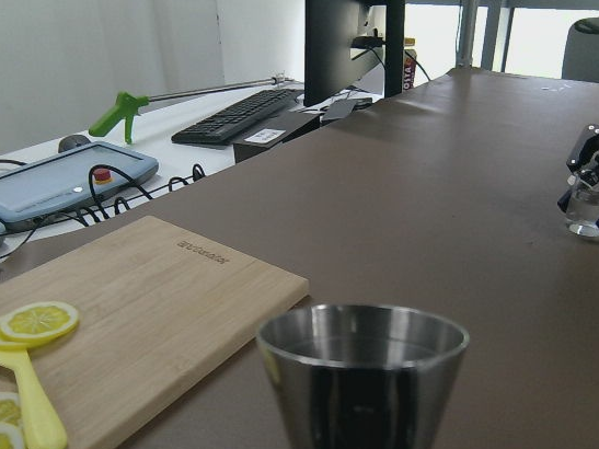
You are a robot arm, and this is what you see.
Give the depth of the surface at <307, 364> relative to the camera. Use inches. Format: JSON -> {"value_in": 5.1}
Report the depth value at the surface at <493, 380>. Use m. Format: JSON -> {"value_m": 0.374}
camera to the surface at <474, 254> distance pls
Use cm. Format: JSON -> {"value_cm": 52.9}
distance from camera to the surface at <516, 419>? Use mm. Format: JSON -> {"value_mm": 342}
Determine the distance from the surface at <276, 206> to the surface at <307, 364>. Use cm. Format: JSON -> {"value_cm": 52.6}
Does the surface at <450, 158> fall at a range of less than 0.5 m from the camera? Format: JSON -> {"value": false}
